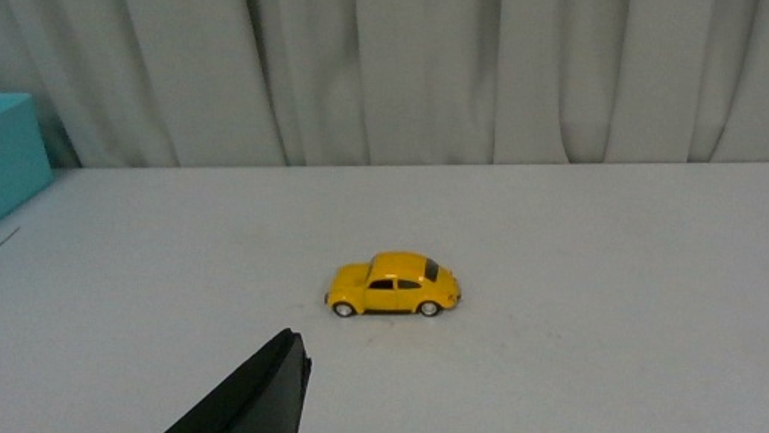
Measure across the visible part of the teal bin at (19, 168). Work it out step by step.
Real size ≈ 11.6 cm
Opposite edges: (19, 93), (19, 205)
Size in the image = 205 - 93 = 112 px
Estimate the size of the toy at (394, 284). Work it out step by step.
Real size ≈ 9.7 cm
Opposite edges: (332, 284), (457, 284)
Size in the image = 457 - 332 = 125 px
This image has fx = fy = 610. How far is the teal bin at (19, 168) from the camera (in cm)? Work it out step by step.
Depth = focal length · real size / size in the image = 610 · 11.6 / 112 = 63.2 cm
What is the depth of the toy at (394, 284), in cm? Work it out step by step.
Depth = focal length · real size / size in the image = 610 · 9.7 / 125 = 47.3 cm
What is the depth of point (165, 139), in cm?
65.7
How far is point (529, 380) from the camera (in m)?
0.429
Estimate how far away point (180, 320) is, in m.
0.489
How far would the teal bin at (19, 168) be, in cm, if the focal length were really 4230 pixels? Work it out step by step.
Depth = focal length · real size / size in the image = 4230 · 11.6 / 112 = 438.1 cm
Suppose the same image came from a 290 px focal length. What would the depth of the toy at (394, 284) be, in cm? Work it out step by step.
Depth = focal length · real size / size in the image = 290 · 9.7 / 125 = 22.5 cm
